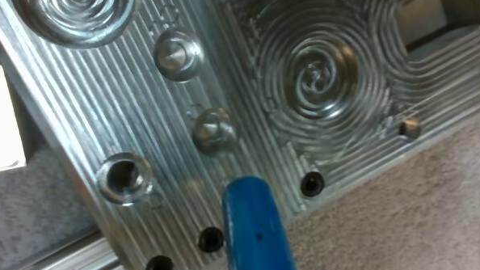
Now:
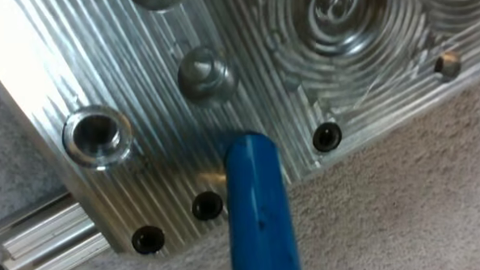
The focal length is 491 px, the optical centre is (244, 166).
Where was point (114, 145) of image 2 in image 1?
[137, 186]
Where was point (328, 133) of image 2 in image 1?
[313, 182]
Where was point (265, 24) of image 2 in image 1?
[262, 93]
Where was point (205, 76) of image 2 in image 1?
[213, 133]
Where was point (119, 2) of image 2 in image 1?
[150, 74]
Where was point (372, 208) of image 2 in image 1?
[355, 258]
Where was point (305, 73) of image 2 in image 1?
[293, 131]
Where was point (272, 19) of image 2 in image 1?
[268, 89]
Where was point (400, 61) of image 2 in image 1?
[370, 124]
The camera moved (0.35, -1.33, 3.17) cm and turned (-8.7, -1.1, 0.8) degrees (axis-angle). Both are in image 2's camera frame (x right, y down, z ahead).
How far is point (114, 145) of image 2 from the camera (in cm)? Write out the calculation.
Match in image 1: (137, 186)
Lens distortion: small
Without the rotation = (137, 186) rotated by (8.7, 1.1, -0.8) degrees = (146, 113)
Shift in x = 146 − 114 = 32 px
Pixels from centre = 146 − 244 = -98 px
Depth = (focal length × move right − pixels from centre × move ahead) / shift = (491 × 0.35 − (-98) × 3.17) / 32 = (171.85 − (-310.66)) / 32 = 482.51 / 32 = 15.1 cm
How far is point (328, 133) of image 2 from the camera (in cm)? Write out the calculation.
Match in image 1: (313, 182)
Lens distortion: small
Without the rotation = (313, 182) rotated by (8.7, 1.1, -0.8) degrees = (323, 106)
Shift in y = 106 − 133 = -27 px
Pixels from centre = 106 − 166 = -60 px
Depth = (focal length × move down − pixels from centre × move ahead) / shift = (491 × (-1.33) − (-60) × 3.17) / (-27) = (-653.03 − (-190.2)) / (-27) = -462.83 / (-27) = 17.1 cm
